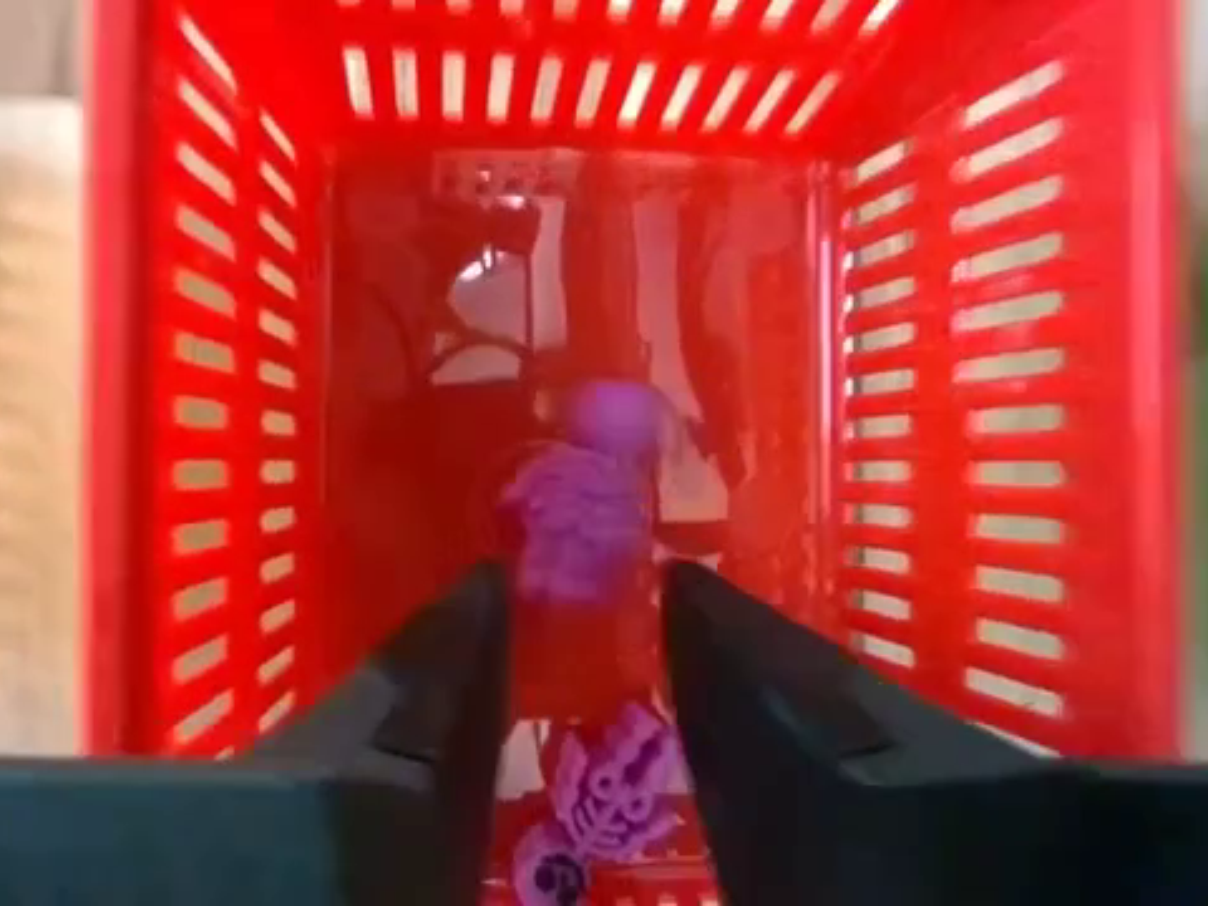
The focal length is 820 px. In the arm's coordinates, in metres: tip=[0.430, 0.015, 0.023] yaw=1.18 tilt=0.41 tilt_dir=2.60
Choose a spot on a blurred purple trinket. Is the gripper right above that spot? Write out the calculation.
Blurred purple trinket: at (580, 507)
Spot straight below the gripper: (573, 584)
Error right in the image ≈ 0.001 m
Error up in the image ≈ 0.012 m
Image right, in the arm's axes = (cos(yaw), sin(yaw)) = (cos(1.18), sin(1.18)) = (0.381, 0.925)
Image up, in the arm's axes = (-sin(yaw), cos(yaw)) = (-0.925, 0.381)
Move = error right × image right + error up × image up = 0.001 × (0.381, 0.925) + 0.012 × (-0.925, 0.381) = (-0.011, 0.005) m
Goal = tip + move = (0.430, 0.015) + (-0.011, 0.005) = (0.419, 0.020) m
Distance to move = √((-0.011)² + 0.005²) = 0.012 m
Lined up (within 0.02 m)? 0.012 < 0.02, so yes
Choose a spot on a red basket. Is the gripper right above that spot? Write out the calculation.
Red basket: at (970, 378)
Spot straight below the gripper: (573, 584)
Error right in the image ≈ 0.052 m
Error up in the image ≈ 0.030 m
Image right, in the arm's axes = (cos(yaw), sin(yaw)) = (cos(1.18), sin(1.18)) = (0.381, 0.925)
Image up, in the arm's axes = (-sin(yaw), cos(yaw)) = (-0.925, 0.381)
Move = error right × image right + error up × image up = 0.052 × (0.381, 0.925) + 0.030 × (-0.925, 0.381) = (-0.008, 0.060) m
Goal = tip + move = (0.430, 0.015) + (-0.008, 0.060) = (0.422, 0.075) m
Distance to move = √((-0.008)² + 0.060²) = 0.061 m
Lined up (within 0.02 m)? 0.061 ≥ 0.02, so no
